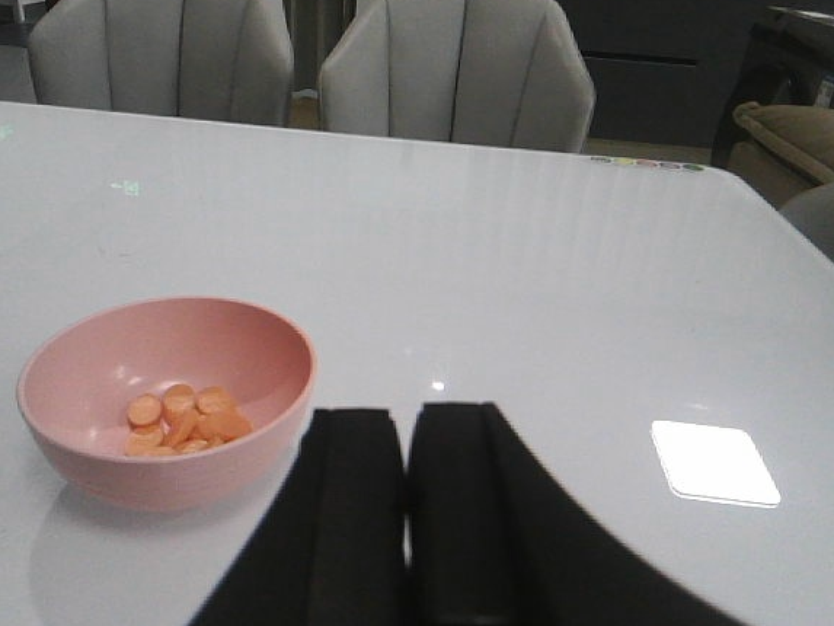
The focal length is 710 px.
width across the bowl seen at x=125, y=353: 12 cm.
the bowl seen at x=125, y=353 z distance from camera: 38 cm.
